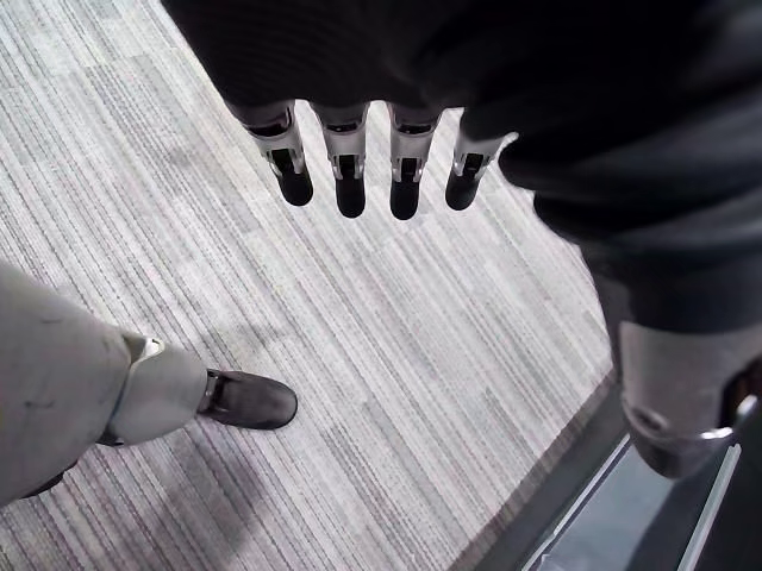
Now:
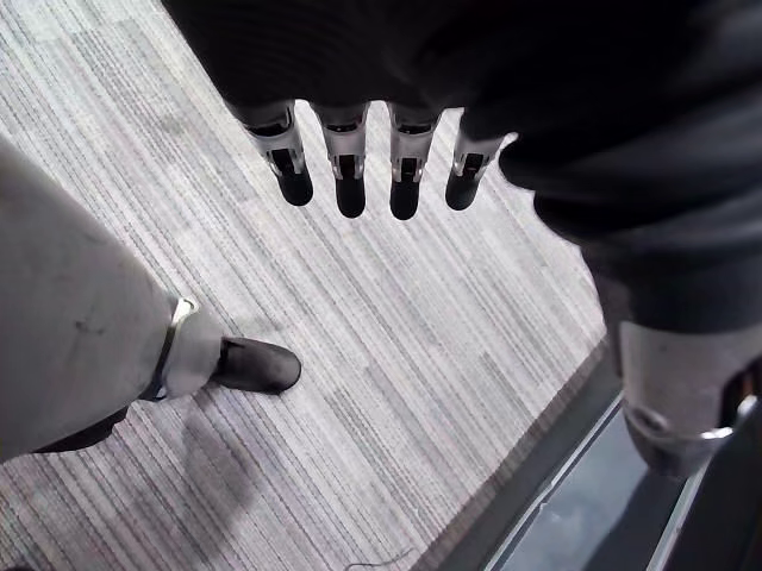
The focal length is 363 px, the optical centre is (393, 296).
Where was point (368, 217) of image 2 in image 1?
[370, 248]
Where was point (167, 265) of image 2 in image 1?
[168, 297]
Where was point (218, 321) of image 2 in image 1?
[213, 355]
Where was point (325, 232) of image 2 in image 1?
[327, 263]
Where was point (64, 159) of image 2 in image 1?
[72, 191]
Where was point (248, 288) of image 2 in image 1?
[248, 320]
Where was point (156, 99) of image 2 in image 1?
[166, 132]
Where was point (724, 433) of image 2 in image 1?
on the gripper
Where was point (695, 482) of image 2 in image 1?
[704, 531]
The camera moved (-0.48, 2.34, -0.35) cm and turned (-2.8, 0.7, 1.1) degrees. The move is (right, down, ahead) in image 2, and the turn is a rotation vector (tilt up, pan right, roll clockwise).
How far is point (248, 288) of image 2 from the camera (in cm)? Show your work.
Match in image 1: (248, 320)
Lens distortion: small
Without the rotation = (248, 320) rotated by (2.8, -0.7, -1.1) degrees = (243, 305)
Disparity in y = 305 - 288 = 17 px
Pixels from centre = 305 - 296 = 9 px
Depth = (focal length * move down - pixels from centre * move ahead) / disparity = (363 * 2.34 - 9 * (-0.35)) / 17 = (849.42 - (-3.15)) / 17 = 852.57 / 17 = 50.2 cm
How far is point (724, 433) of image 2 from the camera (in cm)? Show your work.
Match in image 1: it moves with the camera, so can't triangulate
Estimated depth ≈ 8.2 cm
